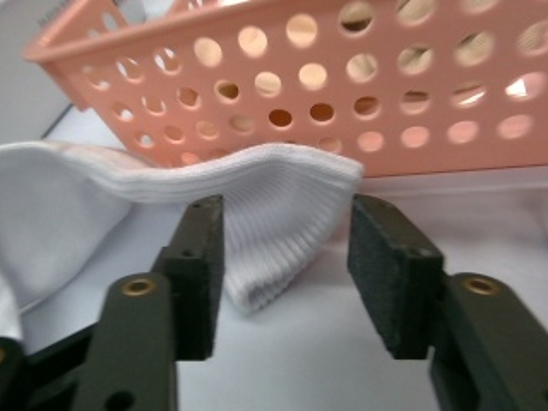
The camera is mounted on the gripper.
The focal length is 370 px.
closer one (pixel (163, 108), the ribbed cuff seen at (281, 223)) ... ribbed cuff seen at (281, 223)
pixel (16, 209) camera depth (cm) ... 13
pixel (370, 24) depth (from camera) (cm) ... 10
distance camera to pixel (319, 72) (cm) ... 12
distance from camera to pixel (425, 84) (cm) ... 11
